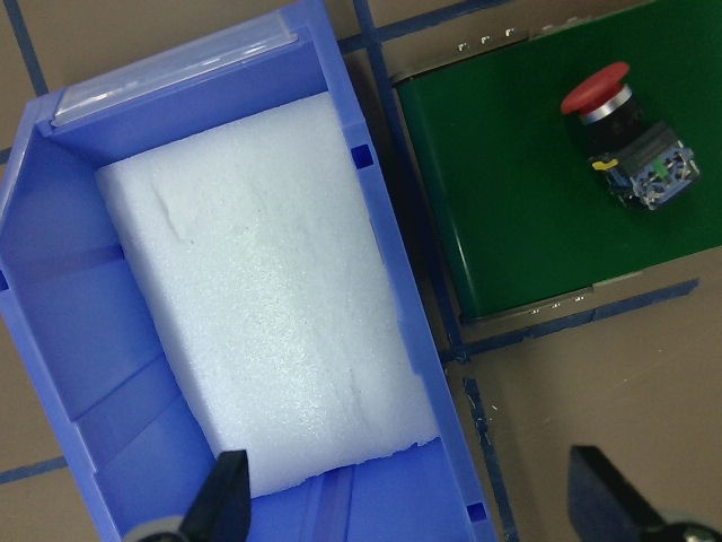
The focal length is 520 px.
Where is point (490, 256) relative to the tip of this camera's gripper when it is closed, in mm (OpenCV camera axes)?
(63, -66, 153)

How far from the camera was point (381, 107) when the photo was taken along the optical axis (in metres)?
0.365

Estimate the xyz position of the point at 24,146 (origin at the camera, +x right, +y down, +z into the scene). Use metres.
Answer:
(-0.196, -0.071, 0.298)

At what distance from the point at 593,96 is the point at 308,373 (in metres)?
0.249

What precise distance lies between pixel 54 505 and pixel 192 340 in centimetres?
19.9

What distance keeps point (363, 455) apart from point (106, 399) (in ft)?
0.581

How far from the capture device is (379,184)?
0.808ft

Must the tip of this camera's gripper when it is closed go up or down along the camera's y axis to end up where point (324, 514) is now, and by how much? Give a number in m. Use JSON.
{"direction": "down", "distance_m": 0.100}

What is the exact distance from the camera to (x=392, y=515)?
12.46 inches

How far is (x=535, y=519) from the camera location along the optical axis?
414 millimetres

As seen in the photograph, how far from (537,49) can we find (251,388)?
285 mm

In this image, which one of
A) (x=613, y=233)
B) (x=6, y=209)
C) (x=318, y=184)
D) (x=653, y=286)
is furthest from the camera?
(x=653, y=286)

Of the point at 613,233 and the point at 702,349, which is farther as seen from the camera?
the point at 702,349

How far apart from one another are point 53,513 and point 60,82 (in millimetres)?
335

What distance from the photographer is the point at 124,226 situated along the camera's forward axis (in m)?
0.358

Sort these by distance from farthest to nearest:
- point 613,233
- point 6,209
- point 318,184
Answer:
point 318,184, point 613,233, point 6,209

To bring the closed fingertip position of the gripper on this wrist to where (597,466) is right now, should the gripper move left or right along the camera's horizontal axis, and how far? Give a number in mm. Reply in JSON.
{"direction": "right", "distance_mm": 46}

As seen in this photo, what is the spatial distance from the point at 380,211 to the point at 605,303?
0.736ft

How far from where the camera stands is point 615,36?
0.292 meters

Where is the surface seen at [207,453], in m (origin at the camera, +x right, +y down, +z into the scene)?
(-0.115, 0.133, 0.379)

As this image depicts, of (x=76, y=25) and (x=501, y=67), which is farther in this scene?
(x=76, y=25)

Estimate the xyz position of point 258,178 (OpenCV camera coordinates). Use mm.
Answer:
(-72, -61, 352)

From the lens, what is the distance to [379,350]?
0.366 m

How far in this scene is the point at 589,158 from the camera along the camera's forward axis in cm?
30.0

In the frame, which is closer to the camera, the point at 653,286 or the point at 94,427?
the point at 94,427

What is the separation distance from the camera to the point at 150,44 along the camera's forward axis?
362 mm

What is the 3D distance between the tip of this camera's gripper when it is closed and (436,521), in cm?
16.6
